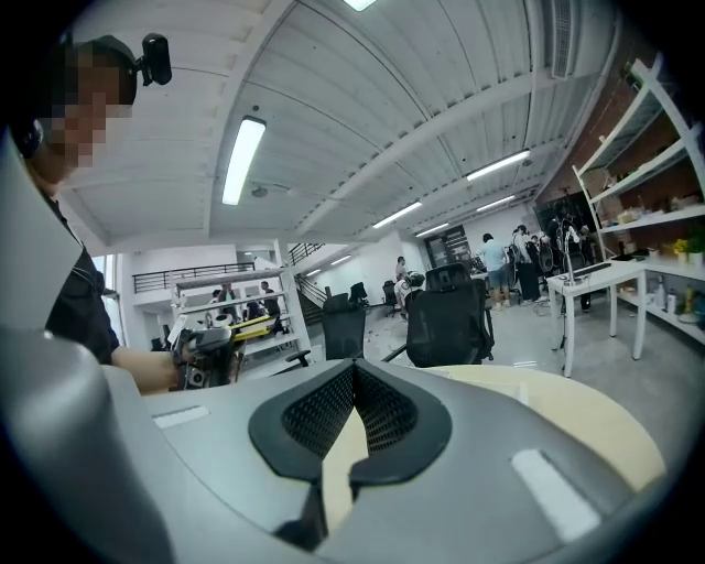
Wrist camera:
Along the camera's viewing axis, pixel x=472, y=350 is 78 cm out.
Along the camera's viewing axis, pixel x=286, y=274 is 325 cm out.
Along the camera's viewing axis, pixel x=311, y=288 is 596 cm out.
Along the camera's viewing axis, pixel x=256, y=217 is 277 cm out.
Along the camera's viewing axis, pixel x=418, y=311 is 119 cm out.
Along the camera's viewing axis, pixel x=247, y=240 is 303 cm out.
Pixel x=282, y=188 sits 215 cm from the camera.
